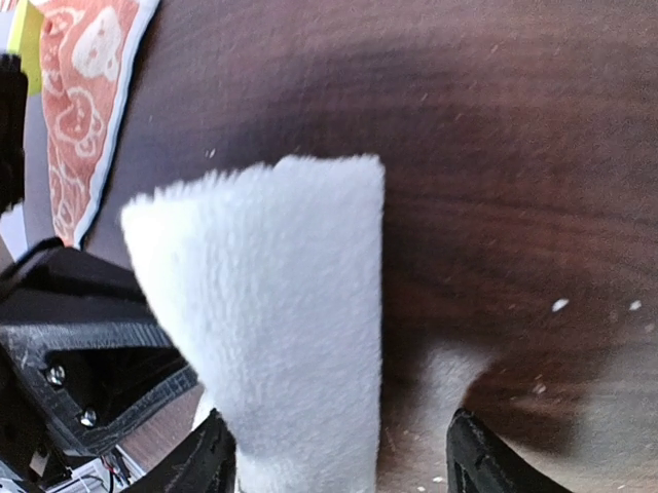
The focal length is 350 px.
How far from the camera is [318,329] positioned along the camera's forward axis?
0.083 meters

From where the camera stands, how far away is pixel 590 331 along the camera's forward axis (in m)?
0.072

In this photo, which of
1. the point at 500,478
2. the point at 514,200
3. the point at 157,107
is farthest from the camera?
the point at 157,107

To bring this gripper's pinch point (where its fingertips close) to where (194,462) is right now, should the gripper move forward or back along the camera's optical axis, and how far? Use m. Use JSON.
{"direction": "back", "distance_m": 0.026}

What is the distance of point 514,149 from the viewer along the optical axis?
76 mm

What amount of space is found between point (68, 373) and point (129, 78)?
0.151m

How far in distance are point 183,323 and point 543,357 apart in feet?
0.309

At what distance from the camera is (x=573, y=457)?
0.253 ft

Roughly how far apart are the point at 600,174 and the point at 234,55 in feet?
0.414

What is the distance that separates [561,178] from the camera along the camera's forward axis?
0.233ft

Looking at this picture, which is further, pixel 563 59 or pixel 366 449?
pixel 366 449

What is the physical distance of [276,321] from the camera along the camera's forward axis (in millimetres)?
79

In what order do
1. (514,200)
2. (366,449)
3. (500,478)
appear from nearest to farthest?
(500,478), (514,200), (366,449)

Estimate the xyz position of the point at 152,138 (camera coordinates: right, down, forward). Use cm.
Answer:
(-9.1, -5.3, 15.2)

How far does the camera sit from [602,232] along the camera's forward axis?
6.8 centimetres

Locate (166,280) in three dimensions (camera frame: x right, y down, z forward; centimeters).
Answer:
(-3.9, 0.8, 7.4)

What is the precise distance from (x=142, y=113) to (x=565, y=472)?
239 millimetres

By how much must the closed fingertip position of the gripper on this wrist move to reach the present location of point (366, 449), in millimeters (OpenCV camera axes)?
(9, 15, 11)

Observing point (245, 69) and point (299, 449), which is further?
point (245, 69)

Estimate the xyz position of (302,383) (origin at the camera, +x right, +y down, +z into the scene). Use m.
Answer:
(-0.008, 0.035, 0.083)

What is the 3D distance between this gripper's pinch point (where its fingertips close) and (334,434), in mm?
3

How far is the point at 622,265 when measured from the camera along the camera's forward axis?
66 mm

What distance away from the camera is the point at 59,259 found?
101 millimetres

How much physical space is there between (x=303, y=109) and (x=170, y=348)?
0.093 metres

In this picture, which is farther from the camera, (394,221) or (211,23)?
(211,23)

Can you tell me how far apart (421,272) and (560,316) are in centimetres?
4.1

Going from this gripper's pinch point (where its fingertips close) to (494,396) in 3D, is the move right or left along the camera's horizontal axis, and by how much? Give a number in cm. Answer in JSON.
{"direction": "right", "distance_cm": 4.6}
